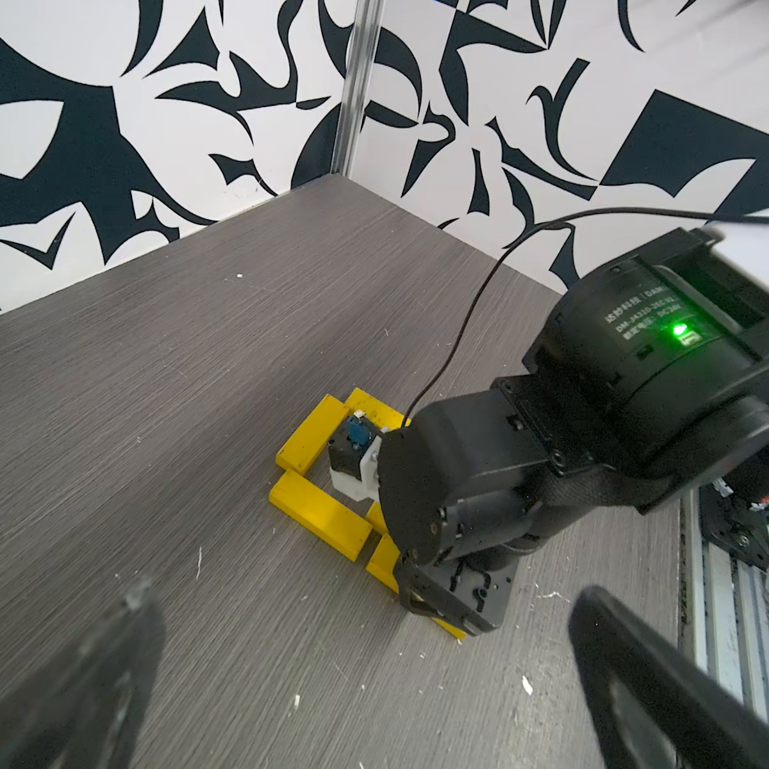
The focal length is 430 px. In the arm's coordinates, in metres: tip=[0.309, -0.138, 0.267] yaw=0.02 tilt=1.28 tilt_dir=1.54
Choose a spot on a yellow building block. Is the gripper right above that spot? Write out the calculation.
Yellow building block: at (298, 498)
Where the gripper would land: (278, 765)
Gap right in the picture ≈ -0.006 m, ignoring height (the point only appears right of the landing spot because of the viewpoint)
Gap up in the picture ≈ 0.164 m
Picture right, in the arm's axes = (cos(yaw), sin(yaw)) = (cos(0.02), sin(0.02)) = (1.000, 0.020)
Picture up, in the arm's axes = (-sin(yaw), cos(yaw)) = (-0.020, 1.000)
Move = gap right * picture right + gap up * picture up = -0.006 * (1.000, 0.020) + 0.164 * (-0.020, 1.000) = (-0.009, 0.164) m
New position = tip + move = (0.309, -0.138) + (-0.009, 0.164) = (0.300, 0.026) m
Distance to move = sqrt((-0.009)^2 + 0.164^2) = 0.164 m
Lined up (within 0.02 m)? 0.164 >= 0.02, so no
